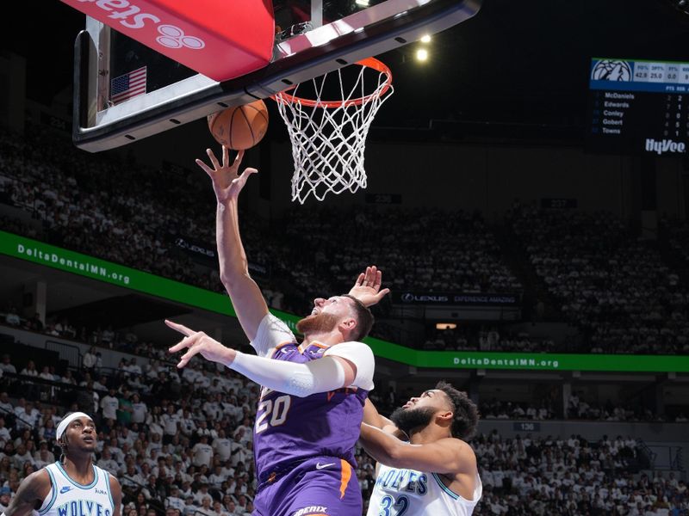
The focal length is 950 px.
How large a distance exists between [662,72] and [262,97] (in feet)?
55.8

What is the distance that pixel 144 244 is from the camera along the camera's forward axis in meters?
22.0

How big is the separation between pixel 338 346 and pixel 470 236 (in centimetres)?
2750

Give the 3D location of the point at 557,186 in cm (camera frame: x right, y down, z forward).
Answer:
(744, -251, 3331)

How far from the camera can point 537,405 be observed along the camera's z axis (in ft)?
100

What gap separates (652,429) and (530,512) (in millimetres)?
8051

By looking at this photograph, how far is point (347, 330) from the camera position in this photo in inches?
173

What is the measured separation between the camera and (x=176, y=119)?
15.3 feet

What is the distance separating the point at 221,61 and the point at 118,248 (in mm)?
16951

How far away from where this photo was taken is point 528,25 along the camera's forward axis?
942 inches

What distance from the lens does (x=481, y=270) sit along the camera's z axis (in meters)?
30.0

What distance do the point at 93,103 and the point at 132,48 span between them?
0.35m

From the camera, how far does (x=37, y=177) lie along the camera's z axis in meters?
20.3

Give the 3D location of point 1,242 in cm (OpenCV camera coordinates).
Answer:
(-640, -30, 1780)

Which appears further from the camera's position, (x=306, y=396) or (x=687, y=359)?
(x=687, y=359)

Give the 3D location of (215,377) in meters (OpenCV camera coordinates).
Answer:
(-2.78, 2.58, 20.61)

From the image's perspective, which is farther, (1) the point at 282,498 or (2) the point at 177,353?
(2) the point at 177,353

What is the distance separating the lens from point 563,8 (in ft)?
75.2

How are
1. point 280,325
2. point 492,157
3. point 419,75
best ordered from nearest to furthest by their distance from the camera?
point 280,325, point 419,75, point 492,157

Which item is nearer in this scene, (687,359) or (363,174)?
(363,174)

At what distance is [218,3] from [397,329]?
24.3 meters

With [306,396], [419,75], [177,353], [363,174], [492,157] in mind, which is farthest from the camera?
[492,157]

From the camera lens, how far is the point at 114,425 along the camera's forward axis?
15234mm
